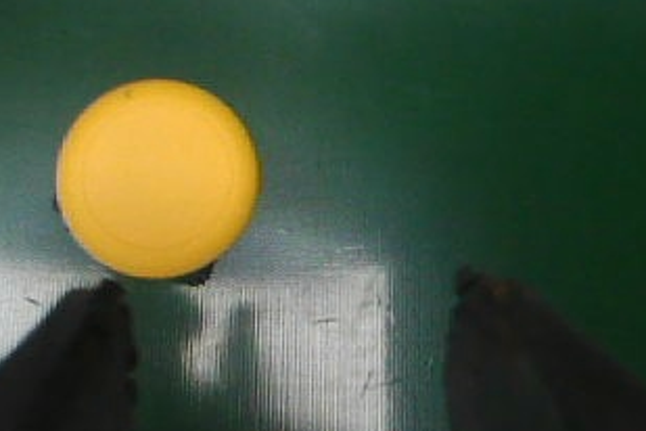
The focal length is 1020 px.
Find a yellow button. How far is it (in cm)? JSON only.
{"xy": [155, 180], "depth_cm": 18.8}
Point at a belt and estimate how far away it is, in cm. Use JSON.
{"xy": [557, 185], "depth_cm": 28.2}
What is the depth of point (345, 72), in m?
0.280
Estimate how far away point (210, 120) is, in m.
0.191
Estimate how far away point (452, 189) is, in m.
0.279
